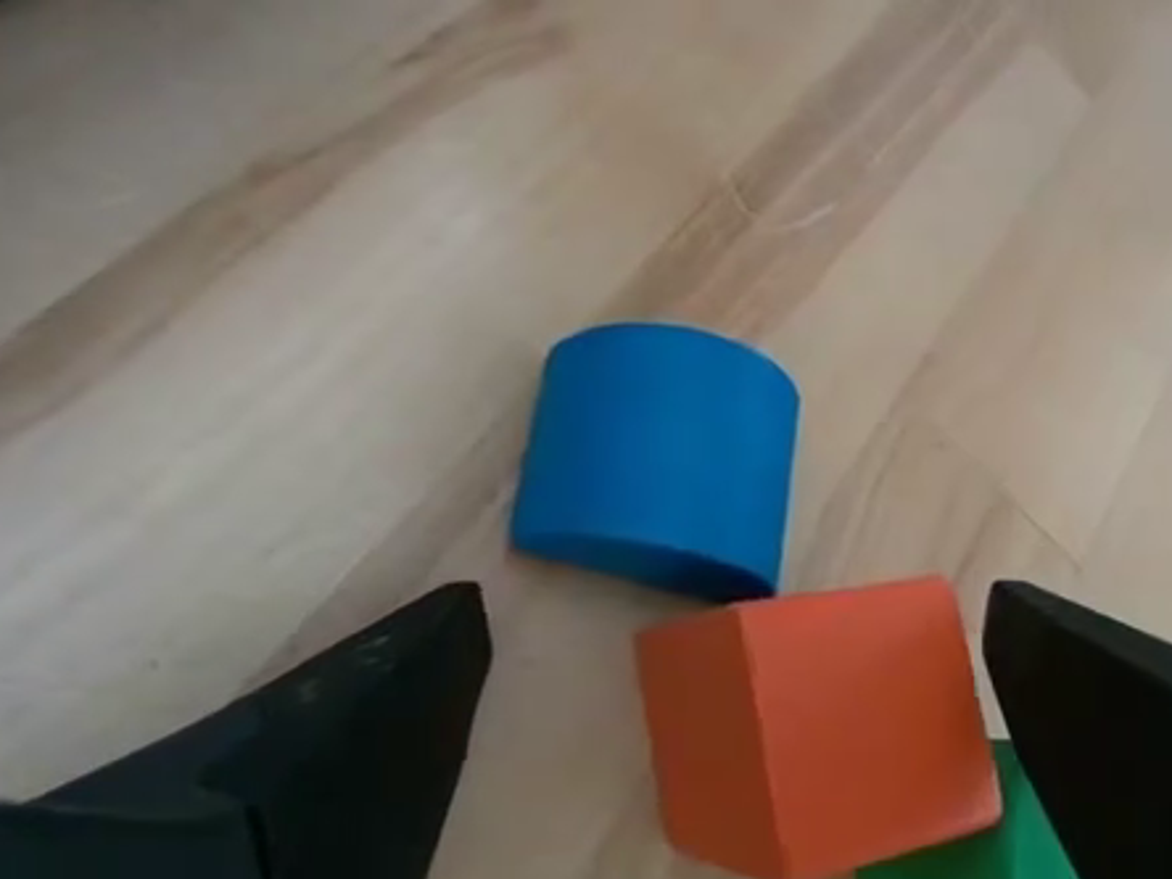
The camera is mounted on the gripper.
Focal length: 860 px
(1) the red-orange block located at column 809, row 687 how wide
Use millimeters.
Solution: Around 39 millimeters, I'd say.
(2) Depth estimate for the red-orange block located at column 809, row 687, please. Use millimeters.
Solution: Around 91 millimeters.
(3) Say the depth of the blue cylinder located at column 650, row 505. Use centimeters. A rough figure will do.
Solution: 10 centimeters or so.
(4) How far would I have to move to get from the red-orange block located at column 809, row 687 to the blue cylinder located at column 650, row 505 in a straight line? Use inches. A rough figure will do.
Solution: Around 1 inch, point to point.
